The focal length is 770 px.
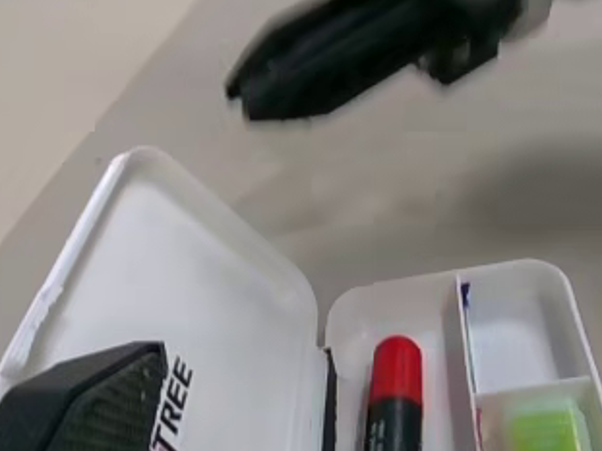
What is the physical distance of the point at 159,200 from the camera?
24.9 centimetres

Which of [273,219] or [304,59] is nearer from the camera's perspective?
[304,59]

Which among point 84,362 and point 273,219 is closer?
point 84,362

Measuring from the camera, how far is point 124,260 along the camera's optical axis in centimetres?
22.0

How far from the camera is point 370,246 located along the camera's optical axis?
33.8 centimetres

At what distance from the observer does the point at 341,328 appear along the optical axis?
0.296 meters

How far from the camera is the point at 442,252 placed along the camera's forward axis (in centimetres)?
32.1

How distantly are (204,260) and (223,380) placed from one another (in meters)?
0.043

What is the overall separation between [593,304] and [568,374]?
0.125 feet

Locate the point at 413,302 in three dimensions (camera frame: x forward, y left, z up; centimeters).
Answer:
(29.3, -4.3, -3.0)

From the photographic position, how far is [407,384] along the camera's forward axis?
9.58 inches

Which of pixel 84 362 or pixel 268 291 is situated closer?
pixel 84 362

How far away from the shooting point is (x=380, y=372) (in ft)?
0.818

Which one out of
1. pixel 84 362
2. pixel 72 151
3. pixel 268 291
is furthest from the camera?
pixel 72 151

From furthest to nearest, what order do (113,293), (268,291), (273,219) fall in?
(273,219) → (268,291) → (113,293)

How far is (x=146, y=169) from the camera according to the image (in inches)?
9.70

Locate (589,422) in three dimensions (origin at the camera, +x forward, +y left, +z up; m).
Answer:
(0.219, -0.087, -0.059)

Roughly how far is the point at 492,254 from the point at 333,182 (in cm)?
10.6

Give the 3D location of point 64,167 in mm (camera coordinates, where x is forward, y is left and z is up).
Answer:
(506, 148, 35)

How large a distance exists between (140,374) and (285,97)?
0.202 metres

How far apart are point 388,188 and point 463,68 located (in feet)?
0.294

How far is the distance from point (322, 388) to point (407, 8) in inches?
5.40

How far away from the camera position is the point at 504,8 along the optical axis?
27.3 cm
